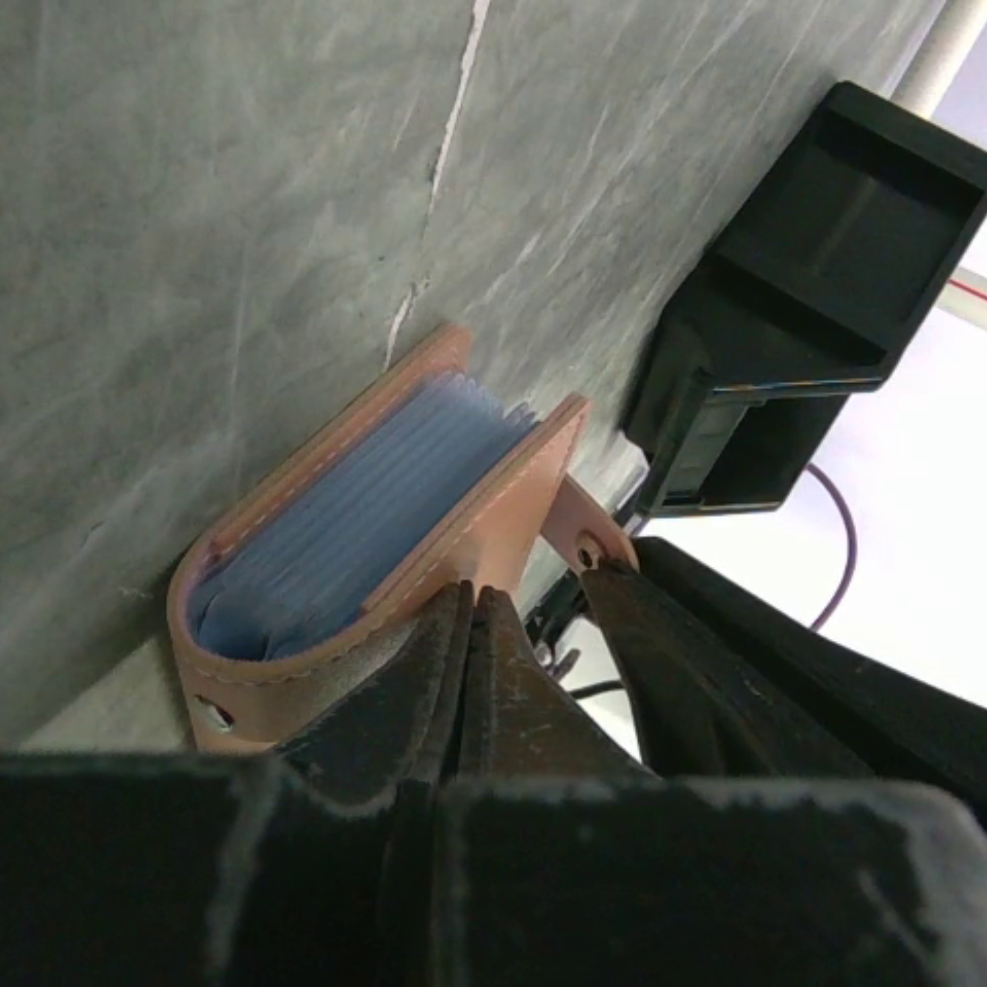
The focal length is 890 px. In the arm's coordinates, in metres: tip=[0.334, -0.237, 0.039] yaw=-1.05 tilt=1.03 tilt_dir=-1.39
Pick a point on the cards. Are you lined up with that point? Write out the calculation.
Cards: at (344, 525)
Spot straight below the gripper: (335, 511)
Offset right in the picture ≈ -0.006 m
Offset up in the picture ≈ 0.025 m
Picture right, in the arm's axes = (cos(yaw), sin(yaw)) = (cos(-1.05), sin(-1.05)) = (0.498, -0.867)
Picture up, in the arm's axes = (-sin(yaw), cos(yaw)) = (0.867, 0.498)
Move = offset right × picture right + offset up × picture up = -0.006 × (0.498, -0.867) + 0.025 × (0.867, 0.498) = (0.019, 0.018) m
New position = tip + move = (0.334, -0.237) + (0.019, 0.018) = (0.353, -0.219) m
Distance to move = √(0.019² + 0.018²) = 0.026 m
Lined up (within 0.02 m)? 0.026 ≥ 0.02, so no
